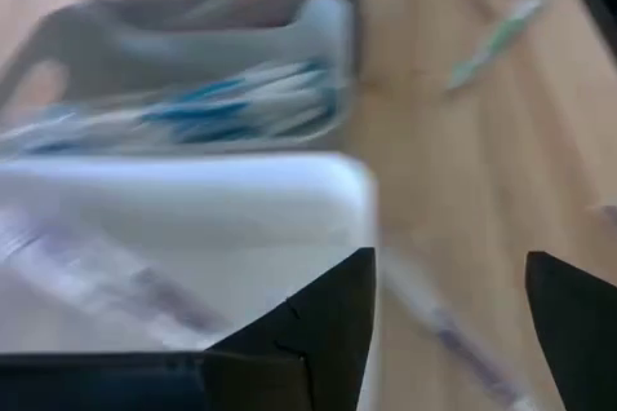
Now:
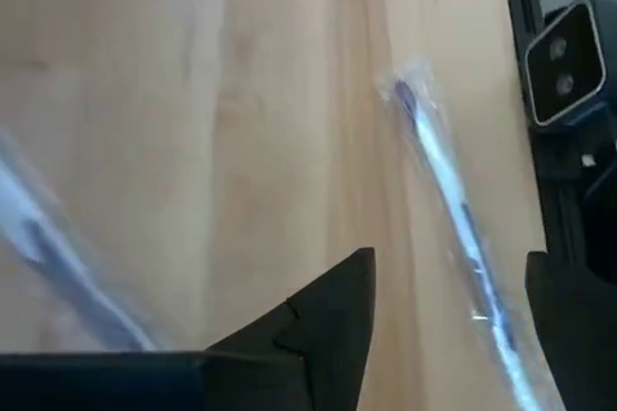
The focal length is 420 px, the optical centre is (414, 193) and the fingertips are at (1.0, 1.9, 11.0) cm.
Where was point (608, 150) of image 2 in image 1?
out of view
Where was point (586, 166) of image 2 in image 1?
out of view
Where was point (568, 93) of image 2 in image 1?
out of view
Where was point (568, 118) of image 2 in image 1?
out of view
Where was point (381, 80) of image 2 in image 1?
[593, 207]
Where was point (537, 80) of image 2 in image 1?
out of view
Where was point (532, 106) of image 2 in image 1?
out of view
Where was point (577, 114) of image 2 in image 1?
out of view
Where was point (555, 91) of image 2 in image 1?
out of view
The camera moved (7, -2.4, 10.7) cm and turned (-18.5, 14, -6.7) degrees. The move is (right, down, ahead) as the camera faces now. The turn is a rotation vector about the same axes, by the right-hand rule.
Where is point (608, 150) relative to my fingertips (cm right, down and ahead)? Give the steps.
In image 1: out of view, so can't triangulate
Depth ≈ 17.2 cm
Right of the camera = (x − centre x) × depth ÷ focal length = (608 − 414) × 17.2 ÷ 420 = 7.9 cm
Down from the camera = (y − centre y) × depth ÷ focal length = (150 − 193) × 17.2 ÷ 420 = -1.8 cm
From the fingertips = (right, down, depth) − fingertips = (7.9, -1.8, 17.2) − (1.0, 1.9, 11.0) = (6.9, -3.7, 6.2) cm
Is that point where the fingertips would close? no
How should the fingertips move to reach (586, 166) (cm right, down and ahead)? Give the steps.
In image 1: out of view, so can't triangulate
Depth ≈ 18.3 cm
Right of the camera = (x − centre x) × depth ÷ focal length = (586 − 414) × 18.3 ÷ 420 = 7.5 cm
Down from the camera = (y − centre y) × depth ÷ focal length = (166 − 193) × 18.3 ÷ 420 = -1.2 cm
From the fingertips = (right, down, depth) − fingertips = (7.5, -1.2, 18.3) − (1.0, 1.9, 11.0) = (6.5, -3.1, 7.3) cm
Is that point where the fingertips would close? no
